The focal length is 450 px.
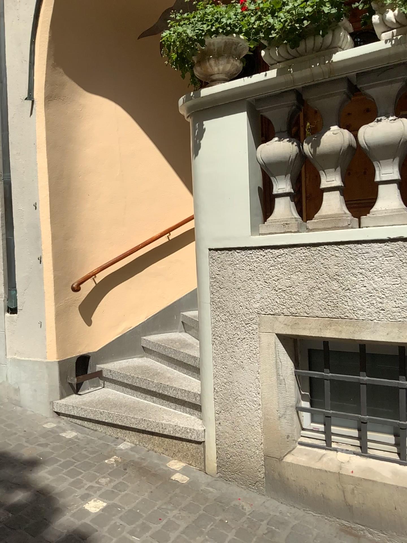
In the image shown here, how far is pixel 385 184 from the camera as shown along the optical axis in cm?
225

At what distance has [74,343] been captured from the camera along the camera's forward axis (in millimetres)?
3678

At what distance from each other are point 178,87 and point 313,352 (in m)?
2.84

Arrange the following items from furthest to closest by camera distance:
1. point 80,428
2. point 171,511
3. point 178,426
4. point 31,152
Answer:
point 31,152, point 80,428, point 178,426, point 171,511

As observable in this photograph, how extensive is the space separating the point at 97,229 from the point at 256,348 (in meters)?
1.92

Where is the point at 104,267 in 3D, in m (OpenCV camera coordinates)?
(-0.86, -0.02, 3.87)

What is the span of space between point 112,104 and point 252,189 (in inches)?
76.0

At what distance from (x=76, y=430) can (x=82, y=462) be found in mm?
479

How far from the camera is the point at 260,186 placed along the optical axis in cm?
259

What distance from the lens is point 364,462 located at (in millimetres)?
2328

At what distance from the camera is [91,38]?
3.74 m

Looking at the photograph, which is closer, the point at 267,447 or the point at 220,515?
the point at 220,515

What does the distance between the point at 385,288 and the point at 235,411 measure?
1.12 meters

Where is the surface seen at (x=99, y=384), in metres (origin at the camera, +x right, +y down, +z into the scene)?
(-0.88, 0.95, 3.78)

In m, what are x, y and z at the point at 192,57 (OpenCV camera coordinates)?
(-0.07, -1.29, 2.76)

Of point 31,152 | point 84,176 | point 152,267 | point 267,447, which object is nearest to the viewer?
point 267,447

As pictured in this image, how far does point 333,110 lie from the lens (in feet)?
7.73

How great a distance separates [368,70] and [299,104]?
392mm

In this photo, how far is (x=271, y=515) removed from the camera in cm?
240

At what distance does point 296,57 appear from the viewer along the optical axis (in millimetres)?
2377

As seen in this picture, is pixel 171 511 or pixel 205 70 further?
pixel 205 70

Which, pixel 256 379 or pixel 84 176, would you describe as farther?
pixel 84 176

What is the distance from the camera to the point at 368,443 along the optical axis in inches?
94.6
